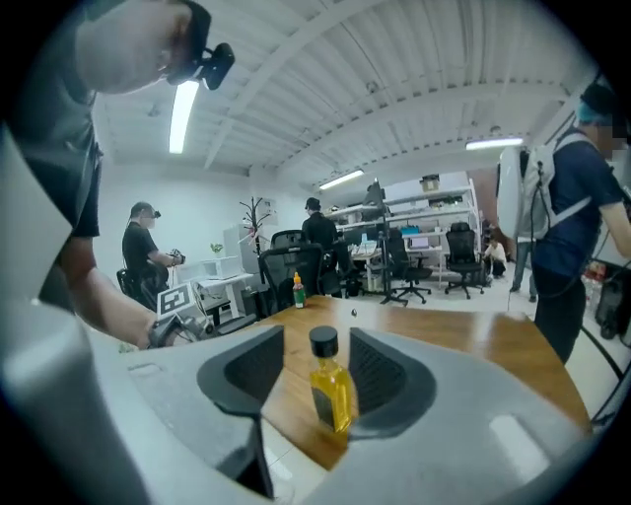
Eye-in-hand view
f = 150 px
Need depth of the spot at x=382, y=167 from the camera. ~3.18 metres
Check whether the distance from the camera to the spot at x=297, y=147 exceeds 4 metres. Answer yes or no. no
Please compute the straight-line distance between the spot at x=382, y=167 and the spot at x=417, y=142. ~1.01 metres
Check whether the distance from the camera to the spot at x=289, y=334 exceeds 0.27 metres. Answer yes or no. yes
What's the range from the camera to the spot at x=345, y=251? ~2.55 metres
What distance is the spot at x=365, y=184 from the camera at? ~3.80 metres
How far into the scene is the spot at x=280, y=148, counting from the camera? ~2.52 metres
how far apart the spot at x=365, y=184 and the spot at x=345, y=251 ~2.39 metres
